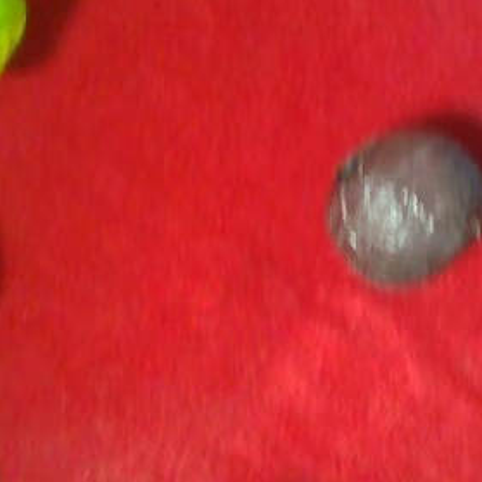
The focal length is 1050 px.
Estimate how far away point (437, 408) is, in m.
0.408
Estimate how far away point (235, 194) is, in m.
0.407
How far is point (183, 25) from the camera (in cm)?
41.0
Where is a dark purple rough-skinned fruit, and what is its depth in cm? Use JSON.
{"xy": [410, 192], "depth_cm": 35.7}
